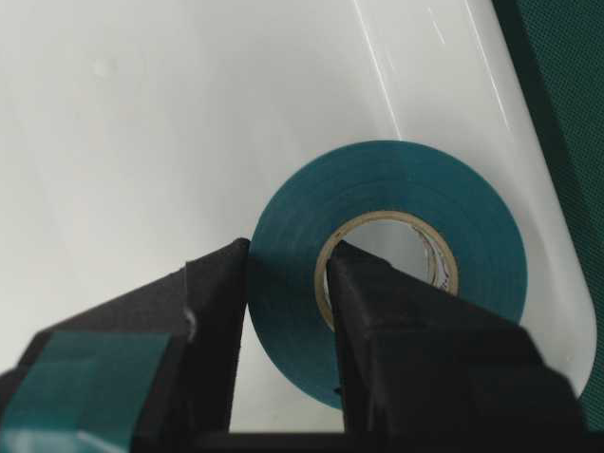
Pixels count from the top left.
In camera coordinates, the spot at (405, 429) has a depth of 7.8 cm.
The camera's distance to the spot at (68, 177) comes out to 19.5 cm.
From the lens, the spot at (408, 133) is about 20.2 cm away.
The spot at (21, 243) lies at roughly 19.1 cm from the camera.
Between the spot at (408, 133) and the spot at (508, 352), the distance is 12.9 cm.
